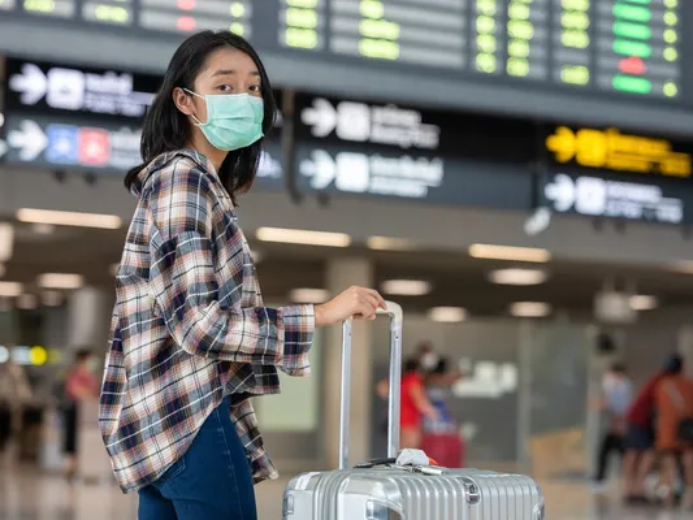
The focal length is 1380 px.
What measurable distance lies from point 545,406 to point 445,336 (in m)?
1.94

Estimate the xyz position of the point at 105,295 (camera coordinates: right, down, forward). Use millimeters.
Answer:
(-4035, 600, 23205)

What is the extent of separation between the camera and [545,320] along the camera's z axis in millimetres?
28609

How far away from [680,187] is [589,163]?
2.87 ft

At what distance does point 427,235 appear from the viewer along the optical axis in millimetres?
13596

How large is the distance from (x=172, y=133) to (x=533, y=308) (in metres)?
24.1

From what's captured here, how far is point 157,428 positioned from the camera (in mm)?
2237

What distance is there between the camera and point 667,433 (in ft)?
46.7

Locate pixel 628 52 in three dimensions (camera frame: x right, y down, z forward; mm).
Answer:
(1977, -1453, 9664)

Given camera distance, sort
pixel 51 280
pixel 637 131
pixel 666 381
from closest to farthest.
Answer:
pixel 637 131
pixel 666 381
pixel 51 280

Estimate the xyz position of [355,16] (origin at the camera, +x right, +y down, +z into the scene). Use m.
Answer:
(0.06, -1.55, 8.79)

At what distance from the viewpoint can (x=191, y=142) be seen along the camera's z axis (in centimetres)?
252

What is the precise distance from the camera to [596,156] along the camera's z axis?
1033cm

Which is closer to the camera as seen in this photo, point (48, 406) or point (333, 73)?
point (333, 73)

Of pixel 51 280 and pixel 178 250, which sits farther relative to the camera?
pixel 51 280

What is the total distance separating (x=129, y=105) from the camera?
29.4 feet

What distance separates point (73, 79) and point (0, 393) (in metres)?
18.7

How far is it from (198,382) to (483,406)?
17818 millimetres

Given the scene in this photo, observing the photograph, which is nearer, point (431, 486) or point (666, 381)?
point (431, 486)

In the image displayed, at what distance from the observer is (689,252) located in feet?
47.9

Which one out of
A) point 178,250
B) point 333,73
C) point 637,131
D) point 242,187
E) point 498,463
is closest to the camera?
point 178,250

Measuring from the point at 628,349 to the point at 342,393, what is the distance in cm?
2505

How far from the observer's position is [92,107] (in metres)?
8.83
